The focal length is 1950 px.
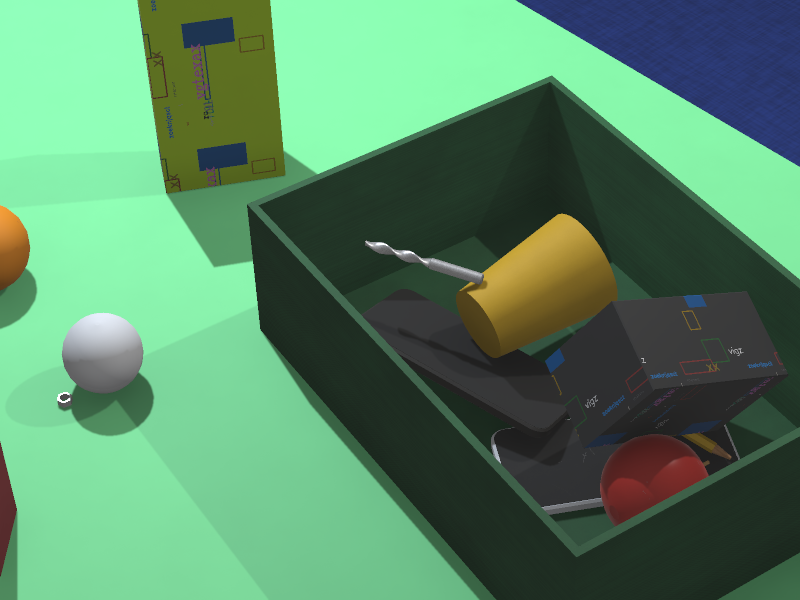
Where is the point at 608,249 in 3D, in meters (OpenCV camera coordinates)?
(0.157, -0.038, 1.463)

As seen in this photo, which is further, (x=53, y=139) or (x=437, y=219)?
(x=53, y=139)

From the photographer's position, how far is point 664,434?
127.7 centimetres

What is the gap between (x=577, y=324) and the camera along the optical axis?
4.648 ft

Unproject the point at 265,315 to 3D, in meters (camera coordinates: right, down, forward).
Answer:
(-0.097, 0.011, 1.404)

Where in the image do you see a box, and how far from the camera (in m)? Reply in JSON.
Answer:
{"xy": [664, 367], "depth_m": 1.202}

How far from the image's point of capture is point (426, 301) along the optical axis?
4.590 ft

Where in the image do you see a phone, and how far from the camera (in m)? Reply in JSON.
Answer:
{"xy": [467, 365], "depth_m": 1.344}

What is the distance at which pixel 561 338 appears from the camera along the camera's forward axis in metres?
1.406

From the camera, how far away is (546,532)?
112.9 cm

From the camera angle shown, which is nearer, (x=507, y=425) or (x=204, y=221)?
(x=507, y=425)

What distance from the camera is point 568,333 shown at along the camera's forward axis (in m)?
1.410

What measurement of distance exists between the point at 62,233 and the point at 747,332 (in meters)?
0.552

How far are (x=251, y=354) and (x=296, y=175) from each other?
8.08 inches

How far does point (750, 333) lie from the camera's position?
1.264 m

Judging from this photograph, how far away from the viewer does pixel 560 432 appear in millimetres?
1327

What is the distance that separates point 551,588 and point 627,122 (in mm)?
551

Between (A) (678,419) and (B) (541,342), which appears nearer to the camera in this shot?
(A) (678,419)

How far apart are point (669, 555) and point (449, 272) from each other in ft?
0.892
